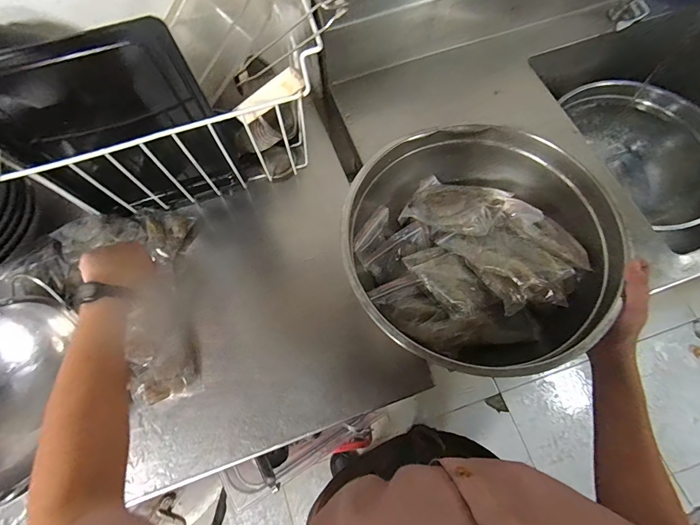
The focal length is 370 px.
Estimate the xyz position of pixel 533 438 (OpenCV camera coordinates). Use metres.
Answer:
(0.630, 0.605, 1.281)

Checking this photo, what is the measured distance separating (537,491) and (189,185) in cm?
67.5

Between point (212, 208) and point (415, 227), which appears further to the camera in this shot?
point (212, 208)

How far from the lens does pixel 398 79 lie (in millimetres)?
753

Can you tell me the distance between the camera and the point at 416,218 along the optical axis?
0.54 meters

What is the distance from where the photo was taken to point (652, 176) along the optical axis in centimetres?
86.4

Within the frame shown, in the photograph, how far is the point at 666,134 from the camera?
865 mm

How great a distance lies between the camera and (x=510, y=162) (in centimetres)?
55.1

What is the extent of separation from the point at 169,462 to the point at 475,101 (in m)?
0.80

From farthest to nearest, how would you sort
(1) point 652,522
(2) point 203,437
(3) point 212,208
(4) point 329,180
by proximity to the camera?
(4) point 329,180, (3) point 212,208, (2) point 203,437, (1) point 652,522

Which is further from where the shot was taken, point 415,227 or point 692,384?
point 692,384

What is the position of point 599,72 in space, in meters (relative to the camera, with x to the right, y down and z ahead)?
(0.569, -0.434, 0.852)

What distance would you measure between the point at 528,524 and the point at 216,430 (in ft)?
1.31

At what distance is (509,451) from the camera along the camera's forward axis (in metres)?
1.29

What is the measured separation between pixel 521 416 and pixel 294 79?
1331mm

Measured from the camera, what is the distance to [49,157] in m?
0.47

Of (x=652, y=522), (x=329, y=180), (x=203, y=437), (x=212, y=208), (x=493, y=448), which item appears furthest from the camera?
(x=493, y=448)

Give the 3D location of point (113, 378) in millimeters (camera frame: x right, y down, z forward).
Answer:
(-220, 108, 343)

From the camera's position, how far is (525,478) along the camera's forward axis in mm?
315

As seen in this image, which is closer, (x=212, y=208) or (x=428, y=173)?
(x=428, y=173)

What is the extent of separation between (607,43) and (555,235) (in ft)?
2.07

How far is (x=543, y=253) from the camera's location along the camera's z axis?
0.46m
